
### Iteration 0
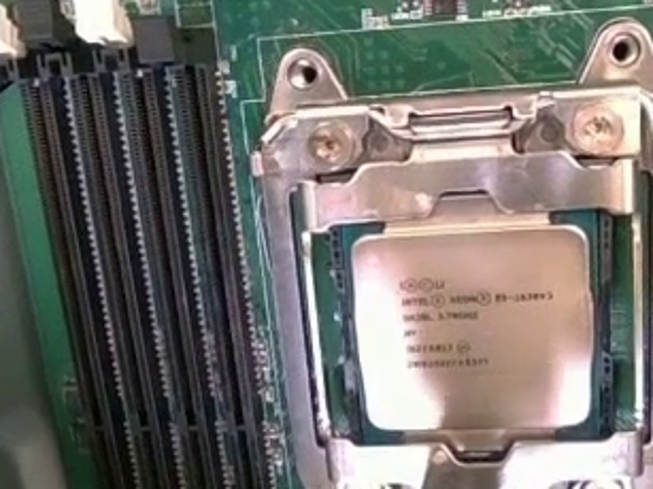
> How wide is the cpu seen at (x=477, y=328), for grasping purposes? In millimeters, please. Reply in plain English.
Around 44 millimeters, I'd say.

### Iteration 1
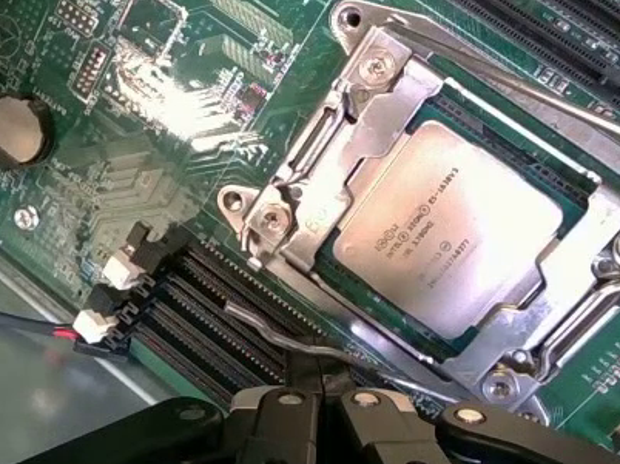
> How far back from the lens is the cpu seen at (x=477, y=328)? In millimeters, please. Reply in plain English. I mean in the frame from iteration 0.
Somewhere near 152 millimeters.
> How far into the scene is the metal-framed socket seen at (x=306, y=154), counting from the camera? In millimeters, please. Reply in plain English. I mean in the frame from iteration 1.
Depth: 150 millimeters.
